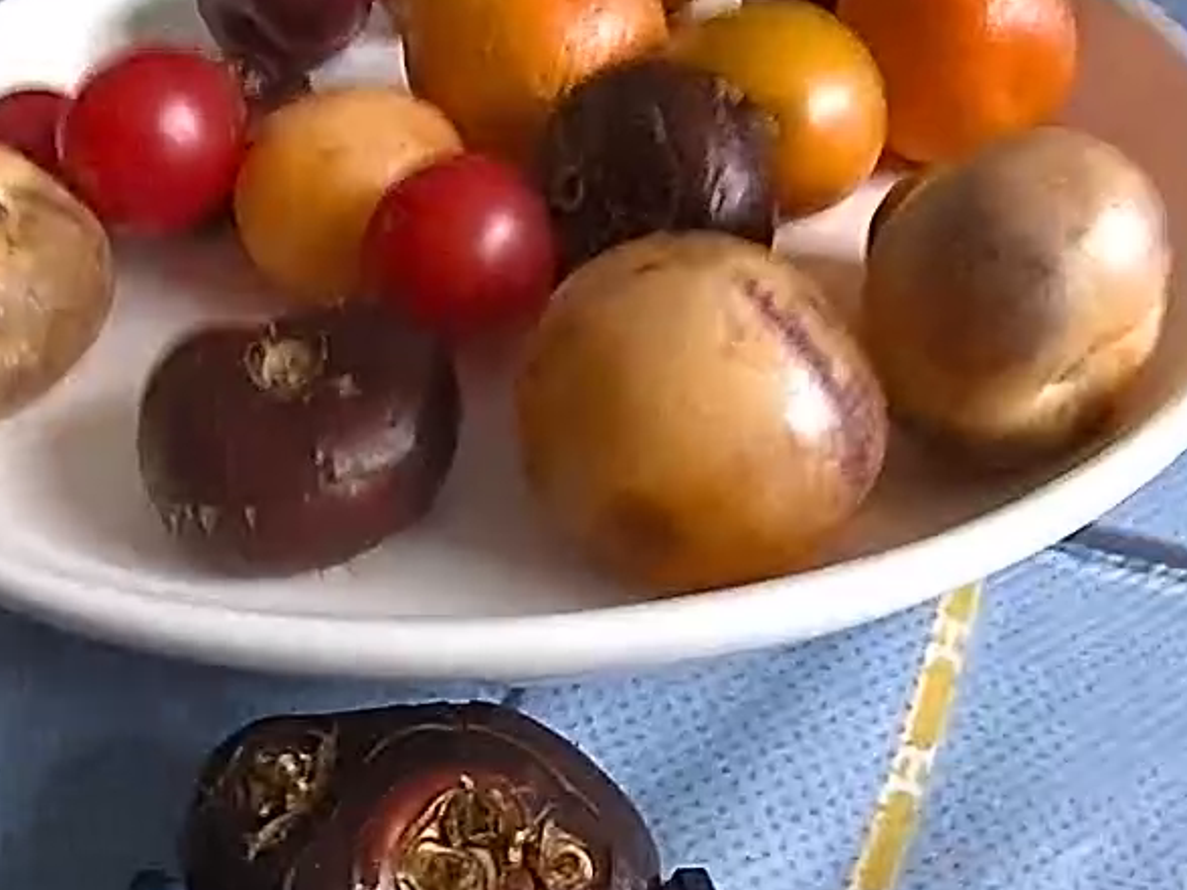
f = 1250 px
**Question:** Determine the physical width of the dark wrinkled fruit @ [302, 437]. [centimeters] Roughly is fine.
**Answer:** Looks like 4 centimeters.

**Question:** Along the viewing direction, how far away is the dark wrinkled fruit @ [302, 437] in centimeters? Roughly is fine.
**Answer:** The depth is 15 centimeters.

